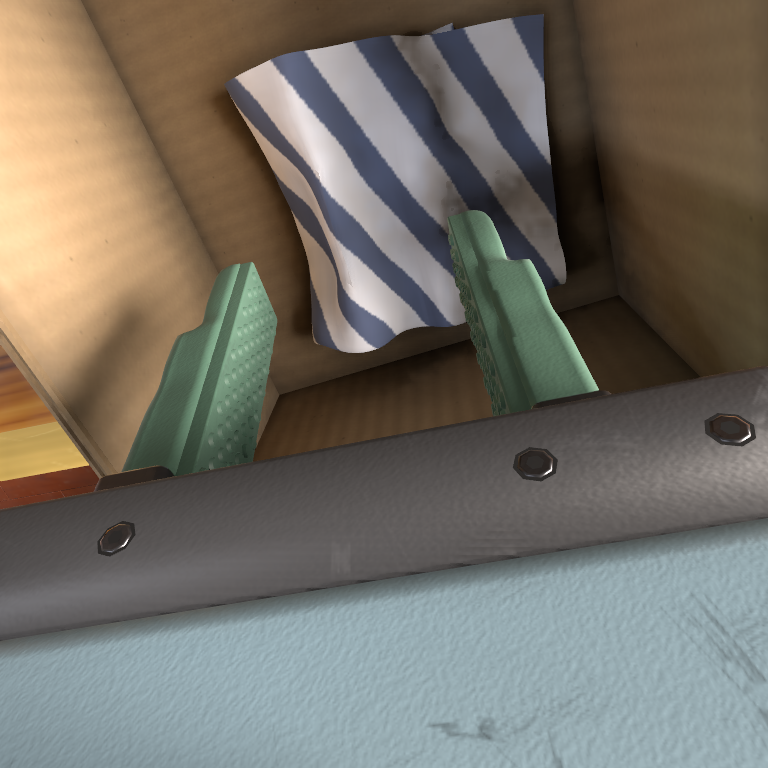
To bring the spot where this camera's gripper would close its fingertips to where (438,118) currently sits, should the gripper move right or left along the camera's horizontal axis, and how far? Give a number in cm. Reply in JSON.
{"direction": "right", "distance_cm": 2.6}

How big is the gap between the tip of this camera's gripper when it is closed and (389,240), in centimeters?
6.7

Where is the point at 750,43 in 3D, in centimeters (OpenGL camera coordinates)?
(6.6, 6.1, -9.8)

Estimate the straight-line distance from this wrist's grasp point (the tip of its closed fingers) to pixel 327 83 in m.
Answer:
0.07

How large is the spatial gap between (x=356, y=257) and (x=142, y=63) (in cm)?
10.7

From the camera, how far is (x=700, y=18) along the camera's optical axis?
111 millimetres

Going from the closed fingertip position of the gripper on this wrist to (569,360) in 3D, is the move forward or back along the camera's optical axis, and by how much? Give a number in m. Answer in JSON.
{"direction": "back", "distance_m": 0.060}

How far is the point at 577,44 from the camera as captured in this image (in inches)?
7.56

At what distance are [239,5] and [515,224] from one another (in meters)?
0.13

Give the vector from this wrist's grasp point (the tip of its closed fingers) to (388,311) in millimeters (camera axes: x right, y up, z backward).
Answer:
(9, -3, -64)

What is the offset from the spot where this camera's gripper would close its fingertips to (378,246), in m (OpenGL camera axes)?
(0.005, 0.022, -0.060)

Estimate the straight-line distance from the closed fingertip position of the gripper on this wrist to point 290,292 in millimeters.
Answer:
98

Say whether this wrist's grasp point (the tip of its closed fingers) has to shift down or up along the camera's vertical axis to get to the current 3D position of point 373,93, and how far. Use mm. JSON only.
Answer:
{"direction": "up", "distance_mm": 66}

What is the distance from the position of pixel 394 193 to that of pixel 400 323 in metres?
0.05

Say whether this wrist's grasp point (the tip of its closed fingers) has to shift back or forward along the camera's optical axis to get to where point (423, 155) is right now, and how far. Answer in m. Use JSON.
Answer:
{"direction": "forward", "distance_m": 0.041}

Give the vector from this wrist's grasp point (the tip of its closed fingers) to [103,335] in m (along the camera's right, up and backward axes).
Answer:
(-0.073, -0.017, -0.006)

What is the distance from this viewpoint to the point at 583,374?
87 mm

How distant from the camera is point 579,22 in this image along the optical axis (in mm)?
185

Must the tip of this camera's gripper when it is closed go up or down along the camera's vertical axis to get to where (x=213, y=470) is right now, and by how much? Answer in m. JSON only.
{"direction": "down", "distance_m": 0.042}

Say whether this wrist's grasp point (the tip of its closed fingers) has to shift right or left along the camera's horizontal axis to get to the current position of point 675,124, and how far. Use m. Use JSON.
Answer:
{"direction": "right", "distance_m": 0.080}
